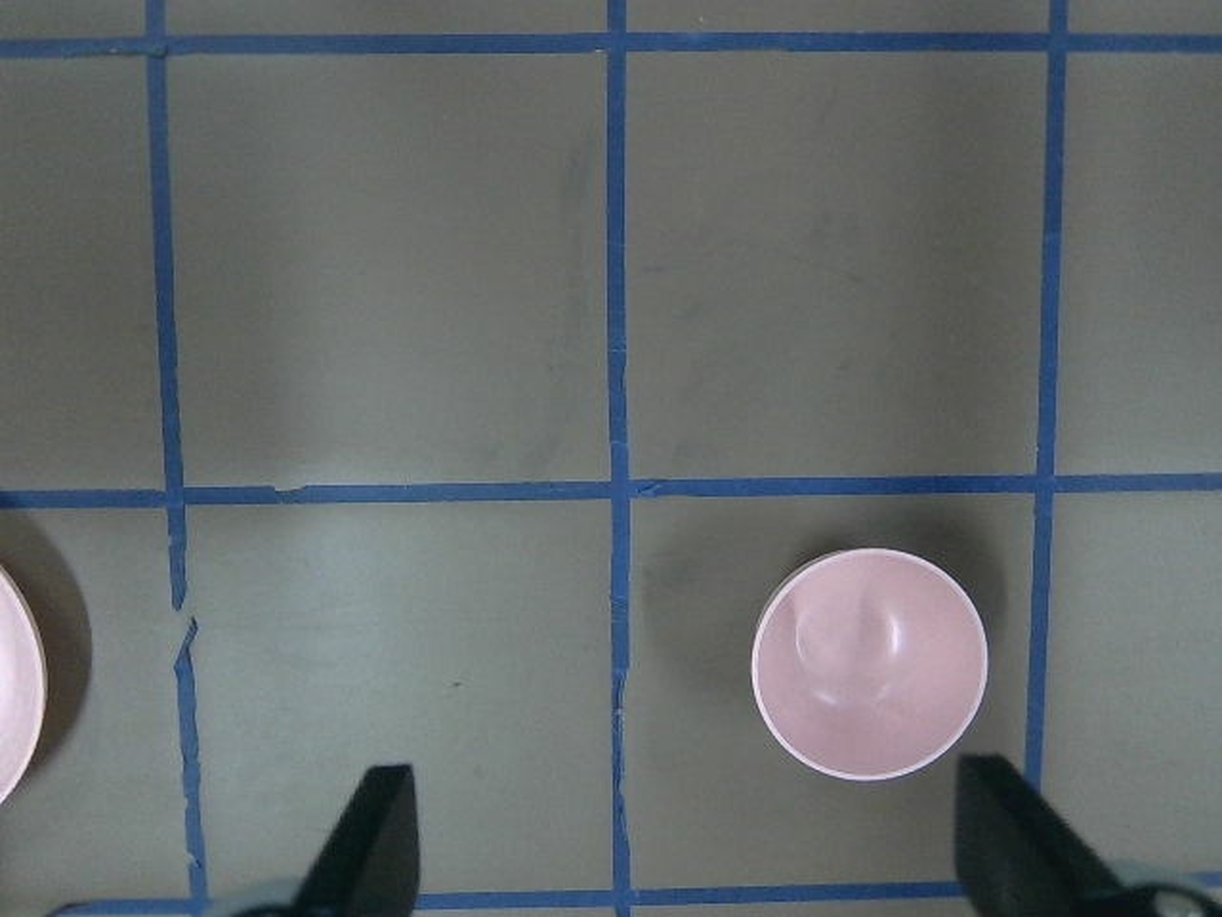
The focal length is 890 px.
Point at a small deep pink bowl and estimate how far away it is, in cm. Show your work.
Pixel: (871, 650)
Endpoints: (753, 664), (986, 664)
Size in pixels = 986 - 753 = 233 px
Actual size ≈ 11.7 cm
Depth = focal length · actual size / size in pixels = 890 · 11.7 / 233 = 44.7 cm
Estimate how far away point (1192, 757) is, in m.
0.509
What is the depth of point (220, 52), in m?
0.460
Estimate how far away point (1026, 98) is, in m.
0.470
